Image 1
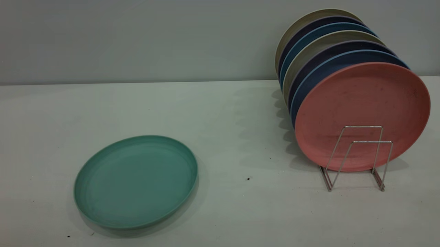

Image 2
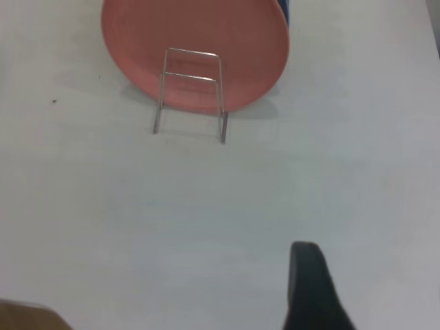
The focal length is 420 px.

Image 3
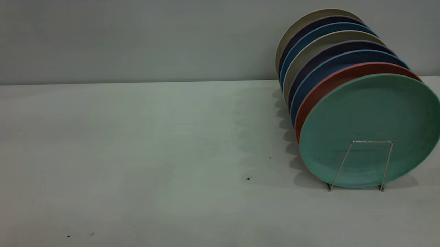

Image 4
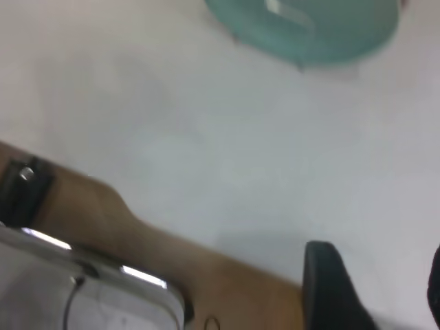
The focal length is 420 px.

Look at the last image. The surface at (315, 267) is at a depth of 10.7 centimeters.
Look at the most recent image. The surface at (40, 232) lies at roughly 44.7 centimeters from the camera.
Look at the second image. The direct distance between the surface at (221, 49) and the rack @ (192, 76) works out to 5.0 centimeters.
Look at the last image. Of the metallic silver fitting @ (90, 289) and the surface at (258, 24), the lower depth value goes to the metallic silver fitting @ (90, 289).
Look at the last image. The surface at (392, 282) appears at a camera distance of 45.6 centimeters.
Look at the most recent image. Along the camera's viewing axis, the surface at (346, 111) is 48.4 centimeters out.
